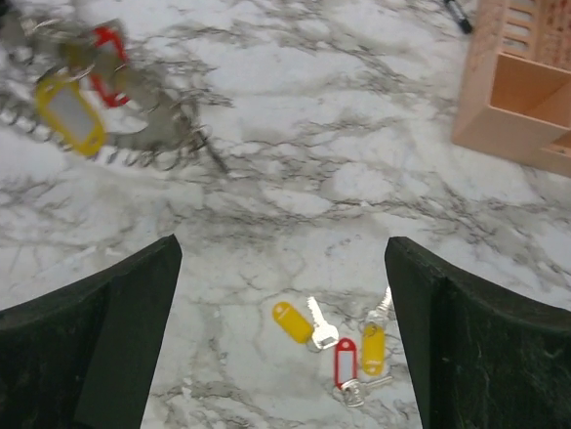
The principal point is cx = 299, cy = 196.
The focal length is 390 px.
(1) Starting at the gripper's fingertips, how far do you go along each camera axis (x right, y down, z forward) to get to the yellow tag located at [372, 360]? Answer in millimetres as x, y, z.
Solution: 79, 145, 232
